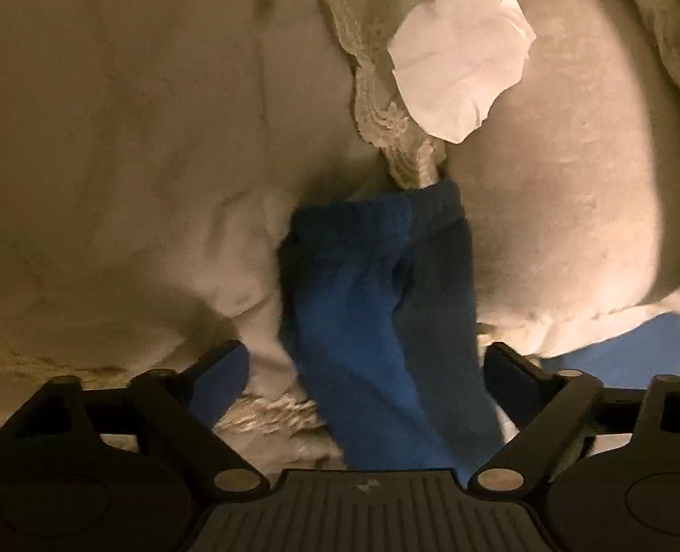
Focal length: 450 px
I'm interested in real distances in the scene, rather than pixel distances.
| direct distance the spot at pixel <304, 271>–the spot at pixel <292, 276> | 0.005 meters |
| closer: the spot at pixel <47, 90> or the spot at pixel <292, 276> | the spot at pixel <47, 90> |
| distance camera to the spot at pixel <479, 181> | 0.254 meters |
| viewer distance to the spot at pixel <83, 121> | 0.102 meters |
| range to the spot at pixel <304, 271> | 0.163 meters |
| the spot at pixel <588, 231> distance from lens | 0.233 meters |
